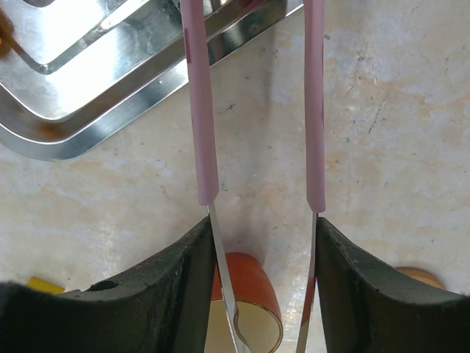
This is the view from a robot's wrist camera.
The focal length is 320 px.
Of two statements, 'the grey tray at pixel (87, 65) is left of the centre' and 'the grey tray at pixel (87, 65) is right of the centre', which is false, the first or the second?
the second
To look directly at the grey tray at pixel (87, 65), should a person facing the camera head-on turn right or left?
right
